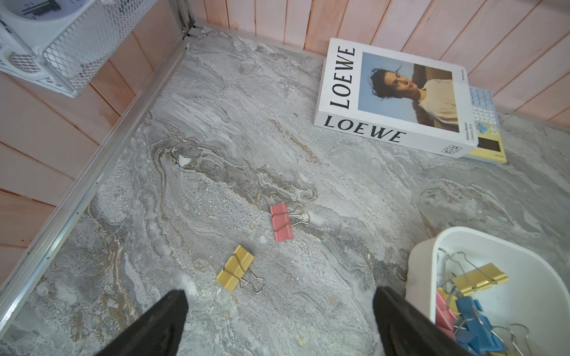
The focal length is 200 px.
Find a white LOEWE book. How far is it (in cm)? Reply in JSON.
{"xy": [392, 97], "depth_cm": 34.7}
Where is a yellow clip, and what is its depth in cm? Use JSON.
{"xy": [478, 279], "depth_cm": 25.2}
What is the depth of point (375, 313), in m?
0.097
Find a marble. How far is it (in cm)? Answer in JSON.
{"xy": [228, 151], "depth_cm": 33.9}
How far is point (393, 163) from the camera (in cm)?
35.0
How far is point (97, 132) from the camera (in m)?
0.359
